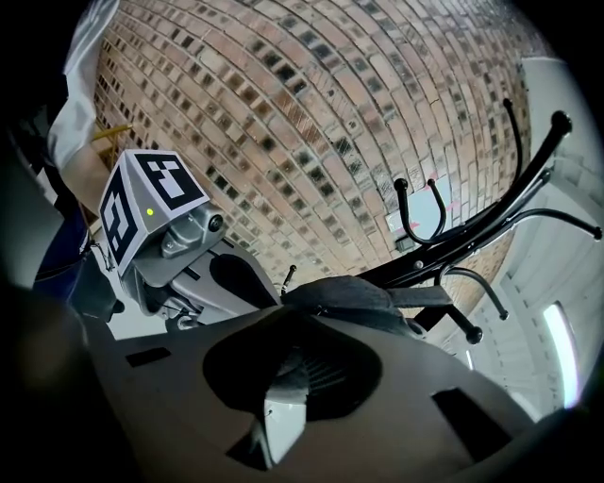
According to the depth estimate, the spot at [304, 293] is 14.7 centimeters from the camera.
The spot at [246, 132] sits 37.4 centimeters from the camera.
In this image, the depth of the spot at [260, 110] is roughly 33.1 centimeters.
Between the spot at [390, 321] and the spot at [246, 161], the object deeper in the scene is the spot at [246, 161].
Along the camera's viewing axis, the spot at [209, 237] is 12.1 centimeters out.
